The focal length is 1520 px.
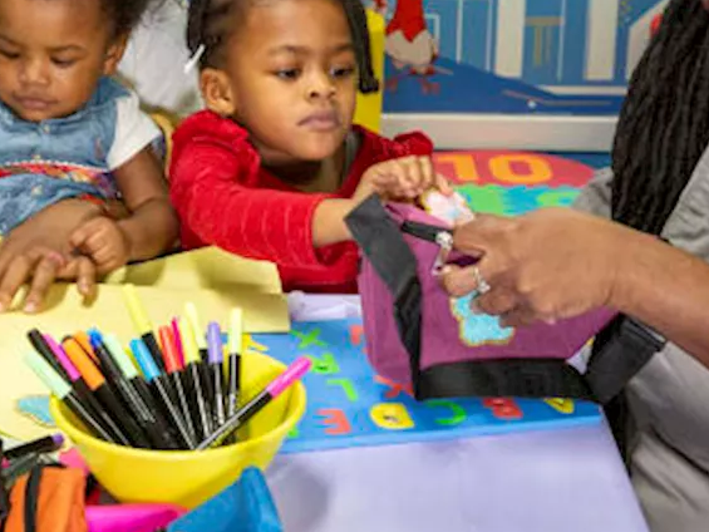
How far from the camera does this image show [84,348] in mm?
1127

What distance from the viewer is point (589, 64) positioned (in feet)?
14.3

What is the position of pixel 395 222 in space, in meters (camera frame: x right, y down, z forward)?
(0.03, -0.04, 1.24)

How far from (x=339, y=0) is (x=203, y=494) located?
753 millimetres

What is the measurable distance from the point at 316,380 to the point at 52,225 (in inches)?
15.4

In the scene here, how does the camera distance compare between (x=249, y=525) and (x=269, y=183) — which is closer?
(x=249, y=525)

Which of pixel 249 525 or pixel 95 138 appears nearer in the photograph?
pixel 249 525

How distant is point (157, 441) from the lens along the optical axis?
3.47ft

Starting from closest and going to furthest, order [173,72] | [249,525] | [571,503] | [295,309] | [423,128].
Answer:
[249,525] → [571,503] → [295,309] → [173,72] → [423,128]

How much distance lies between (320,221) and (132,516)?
532mm

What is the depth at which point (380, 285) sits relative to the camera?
1.26 m

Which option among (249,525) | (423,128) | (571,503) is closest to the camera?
(249,525)

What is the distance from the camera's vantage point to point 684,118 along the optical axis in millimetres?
1585

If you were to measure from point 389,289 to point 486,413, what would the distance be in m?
0.13

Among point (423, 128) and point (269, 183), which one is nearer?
point (269, 183)

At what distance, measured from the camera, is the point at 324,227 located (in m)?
1.46

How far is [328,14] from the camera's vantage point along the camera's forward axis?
1619mm

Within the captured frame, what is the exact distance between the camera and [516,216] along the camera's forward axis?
121 centimetres

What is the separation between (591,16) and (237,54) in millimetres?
2827

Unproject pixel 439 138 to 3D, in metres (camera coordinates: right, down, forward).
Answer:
(0.25, -0.37, 4.46)

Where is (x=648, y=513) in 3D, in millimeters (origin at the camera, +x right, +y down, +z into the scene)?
(264, 222, 1397)

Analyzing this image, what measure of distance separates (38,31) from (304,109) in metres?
0.29

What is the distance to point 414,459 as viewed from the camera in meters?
1.20
